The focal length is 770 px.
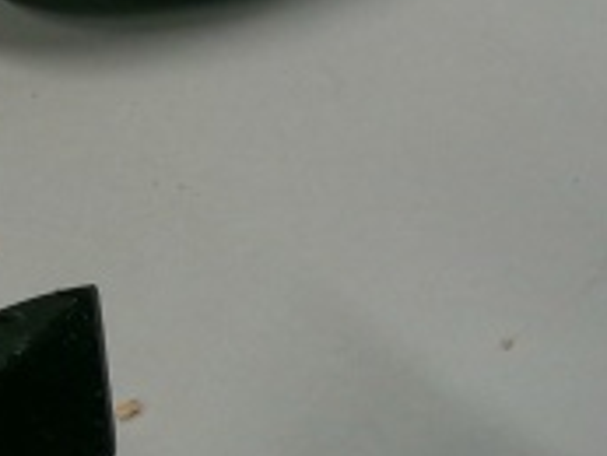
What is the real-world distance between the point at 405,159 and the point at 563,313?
0.162 ft

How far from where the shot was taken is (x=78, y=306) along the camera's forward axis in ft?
0.28

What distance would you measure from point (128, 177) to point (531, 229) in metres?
0.09

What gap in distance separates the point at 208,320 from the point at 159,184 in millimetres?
41

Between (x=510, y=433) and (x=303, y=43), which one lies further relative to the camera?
(x=303, y=43)

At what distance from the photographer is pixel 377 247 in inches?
5.85

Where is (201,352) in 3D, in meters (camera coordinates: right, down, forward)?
(-0.018, 0.023, 0.146)

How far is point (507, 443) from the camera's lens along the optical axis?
118 mm

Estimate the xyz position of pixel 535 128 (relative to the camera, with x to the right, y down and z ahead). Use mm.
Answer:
(49, -21, 155)

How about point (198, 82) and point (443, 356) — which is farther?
point (198, 82)

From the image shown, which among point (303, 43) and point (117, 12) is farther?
point (117, 12)

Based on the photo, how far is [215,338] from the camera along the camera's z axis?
0.481 feet

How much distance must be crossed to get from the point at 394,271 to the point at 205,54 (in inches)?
3.46

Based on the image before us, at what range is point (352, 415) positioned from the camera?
5.07 inches

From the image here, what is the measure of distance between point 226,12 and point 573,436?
145 millimetres

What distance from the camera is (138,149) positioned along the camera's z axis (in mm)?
185

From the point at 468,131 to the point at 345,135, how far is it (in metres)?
0.03

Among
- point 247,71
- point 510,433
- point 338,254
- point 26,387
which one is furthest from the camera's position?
point 247,71

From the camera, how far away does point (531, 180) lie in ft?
0.48

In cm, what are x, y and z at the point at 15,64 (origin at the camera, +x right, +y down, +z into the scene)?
(-7.7, -4.4, 22.1)

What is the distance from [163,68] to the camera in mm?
202

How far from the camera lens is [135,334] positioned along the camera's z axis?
0.15 meters

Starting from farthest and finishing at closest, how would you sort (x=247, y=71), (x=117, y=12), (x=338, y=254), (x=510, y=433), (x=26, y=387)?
(x=117, y=12), (x=247, y=71), (x=338, y=254), (x=510, y=433), (x=26, y=387)
